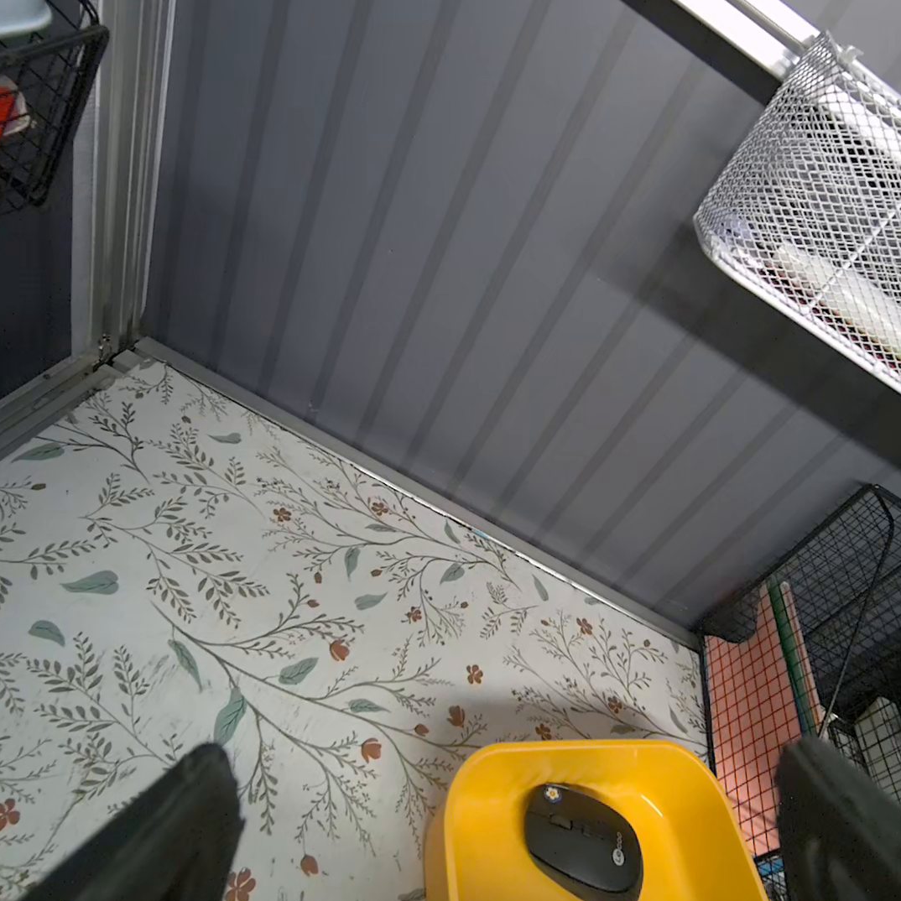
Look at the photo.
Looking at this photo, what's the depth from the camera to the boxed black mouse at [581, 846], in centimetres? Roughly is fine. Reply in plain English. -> The boxed black mouse at [581, 846] has a depth from the camera of 40 centimetres.
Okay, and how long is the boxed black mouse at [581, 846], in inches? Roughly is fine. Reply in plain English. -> The longest measurement of the boxed black mouse at [581, 846] is around 4 inches.
